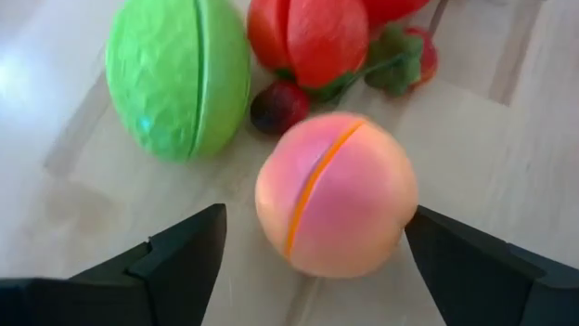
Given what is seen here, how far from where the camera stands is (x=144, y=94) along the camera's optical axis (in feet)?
0.307

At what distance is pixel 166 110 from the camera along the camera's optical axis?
0.094 m

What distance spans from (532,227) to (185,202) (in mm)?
147

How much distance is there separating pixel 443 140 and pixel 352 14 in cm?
6.9

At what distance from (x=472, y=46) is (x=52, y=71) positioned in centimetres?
19.8

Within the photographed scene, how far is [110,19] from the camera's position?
5.61 inches

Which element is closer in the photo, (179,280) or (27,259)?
(179,280)

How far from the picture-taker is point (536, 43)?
146 mm

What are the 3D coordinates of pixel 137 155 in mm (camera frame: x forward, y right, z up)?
(128, -65, 3)

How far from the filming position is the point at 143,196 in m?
0.124

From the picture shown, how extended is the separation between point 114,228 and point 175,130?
0.057 metres

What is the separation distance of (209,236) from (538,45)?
176 millimetres

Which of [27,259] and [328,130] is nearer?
[328,130]

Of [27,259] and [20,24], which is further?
[20,24]

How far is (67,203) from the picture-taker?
0.123 meters

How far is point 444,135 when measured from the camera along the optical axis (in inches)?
5.28

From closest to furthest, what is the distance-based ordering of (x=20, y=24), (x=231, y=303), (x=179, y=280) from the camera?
(x=179, y=280) < (x=231, y=303) < (x=20, y=24)

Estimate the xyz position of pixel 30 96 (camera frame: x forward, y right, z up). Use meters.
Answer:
(0.133, -0.115, 0.030)

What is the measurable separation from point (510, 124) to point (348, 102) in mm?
75

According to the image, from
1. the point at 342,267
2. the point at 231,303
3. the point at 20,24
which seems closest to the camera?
the point at 342,267

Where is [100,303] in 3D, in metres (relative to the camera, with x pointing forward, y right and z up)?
(0.046, -0.029, -0.022)

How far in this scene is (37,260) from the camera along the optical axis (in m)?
0.118

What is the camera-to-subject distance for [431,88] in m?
0.139
